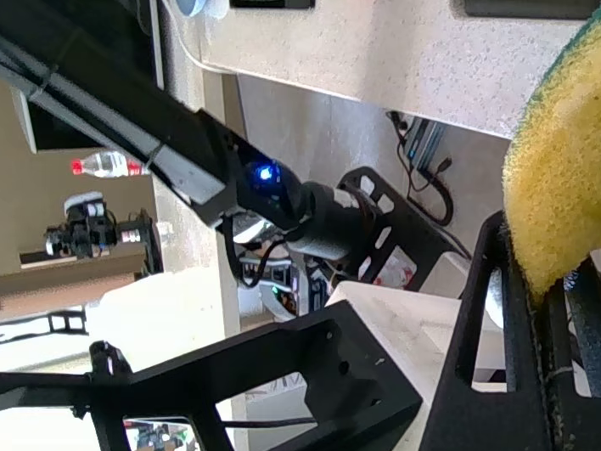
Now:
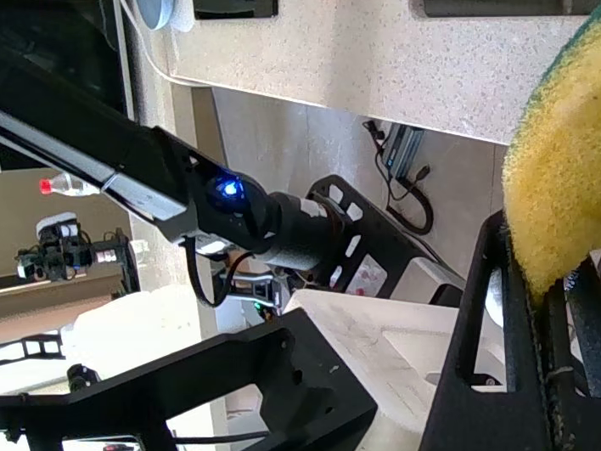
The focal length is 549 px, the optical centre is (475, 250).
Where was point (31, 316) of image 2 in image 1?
[56, 291]
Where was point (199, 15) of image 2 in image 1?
[234, 3]
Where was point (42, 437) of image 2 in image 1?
[105, 415]
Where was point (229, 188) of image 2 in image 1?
[265, 173]
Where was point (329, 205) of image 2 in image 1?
[361, 196]
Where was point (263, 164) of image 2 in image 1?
[285, 149]
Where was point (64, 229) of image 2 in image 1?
[91, 208]
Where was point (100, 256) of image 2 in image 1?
[125, 236]
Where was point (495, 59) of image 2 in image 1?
[536, 61]
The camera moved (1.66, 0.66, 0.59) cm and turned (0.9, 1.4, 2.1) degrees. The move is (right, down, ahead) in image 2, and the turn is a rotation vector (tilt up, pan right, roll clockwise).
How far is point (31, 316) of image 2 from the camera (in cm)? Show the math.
Match in image 1: (56, 291)
Lens distortion: small
Without the rotation = (56, 291) rotated by (-0.9, -1.4, -2.1) degrees = (36, 316)
Parallax in x = 36 - 31 = 5 px, too small to triangulate
Depth ≈ 286.6 cm
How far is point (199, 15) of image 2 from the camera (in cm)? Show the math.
Match in image 1: (234, 3)
Lens distortion: small
Without the rotation = (234, 3) rotated by (-0.9, -1.4, -2.1) degrees = (211, 20)
Parallax in x = 211 - 199 = 12 px
Pixels from centre = 211 - 475 = -264 px
Depth = (focal length × move right - pixels from centre × move ahead) / parallax = (549 × 1.66 - (-264) × 0.59) / 12 = (911.34 - (-155.76)) / 12 = 1067.1 / 12 = 88.9 cm
